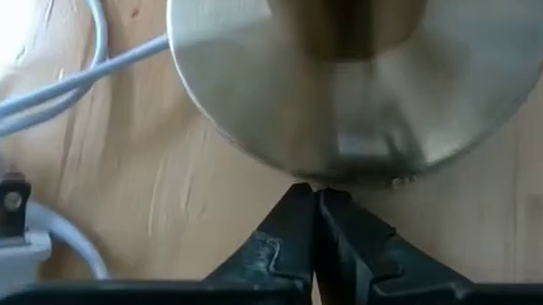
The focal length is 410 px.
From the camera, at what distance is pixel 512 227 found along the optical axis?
0.09m

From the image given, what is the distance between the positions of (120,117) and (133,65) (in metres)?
0.02

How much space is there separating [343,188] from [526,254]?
44 millimetres

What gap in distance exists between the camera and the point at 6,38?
137mm

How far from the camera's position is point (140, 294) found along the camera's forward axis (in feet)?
0.12

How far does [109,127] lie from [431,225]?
0.09 meters

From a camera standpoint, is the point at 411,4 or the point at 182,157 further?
the point at 182,157

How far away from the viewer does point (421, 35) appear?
92 mm

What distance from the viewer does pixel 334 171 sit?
3.74 inches

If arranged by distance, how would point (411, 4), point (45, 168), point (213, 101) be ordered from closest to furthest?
point (411, 4) → point (213, 101) → point (45, 168)

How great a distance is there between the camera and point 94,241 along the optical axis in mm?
115

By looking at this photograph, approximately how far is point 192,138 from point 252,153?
0.02m

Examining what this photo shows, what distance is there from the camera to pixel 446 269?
6.2 centimetres

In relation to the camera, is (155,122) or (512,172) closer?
(512,172)

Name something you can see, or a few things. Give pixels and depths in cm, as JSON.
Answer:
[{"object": "plug", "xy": [0, 227], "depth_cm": 11.1}]

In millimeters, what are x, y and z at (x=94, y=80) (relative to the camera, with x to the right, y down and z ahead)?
(-52, -21, 119)

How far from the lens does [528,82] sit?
3.51 inches

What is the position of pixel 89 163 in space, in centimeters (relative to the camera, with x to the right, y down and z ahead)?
(-5.3, 0.3, 12.0)
